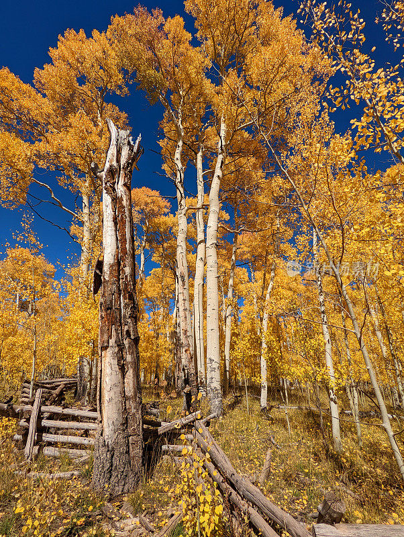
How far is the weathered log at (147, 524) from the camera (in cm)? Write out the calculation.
Edges: (139, 515), (154, 532)
Real span ≈ 25.8 cm
Apparent span = √((154 − 139)² + (532 − 515)²) = 23 px
Focal length ≈ 220 px
Distance = focal length × real span ÷ apparent span = 220 × 25.8 ÷ 23 = 246.8 cm
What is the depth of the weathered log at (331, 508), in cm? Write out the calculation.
Edges: (330, 491), (330, 524)
Real span ≈ 29.7 cm
Apparent span = 524 − 491 = 33 px
Distance = focal length × real span ÷ apparent span = 220 × 29.7 ÷ 33 = 198.0 cm
